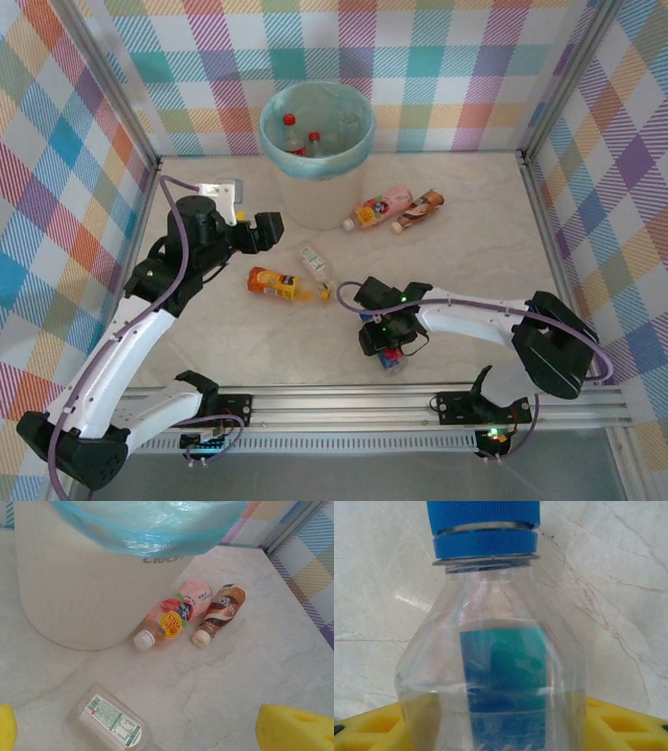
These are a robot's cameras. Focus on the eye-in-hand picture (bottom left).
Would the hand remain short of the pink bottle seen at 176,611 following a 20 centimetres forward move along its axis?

Yes.

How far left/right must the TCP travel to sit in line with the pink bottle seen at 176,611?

Close to 7.4 centimetres to the right.

